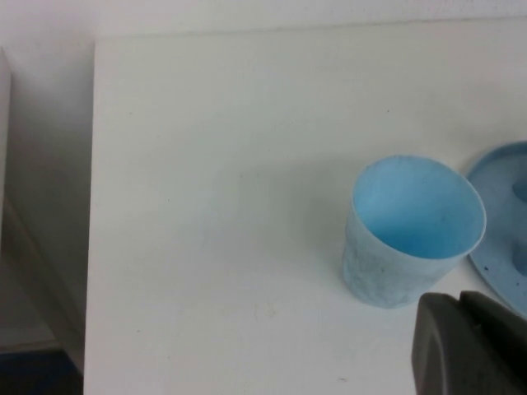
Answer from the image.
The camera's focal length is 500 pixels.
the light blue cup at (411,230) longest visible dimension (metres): 0.109
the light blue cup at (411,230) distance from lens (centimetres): 35.6
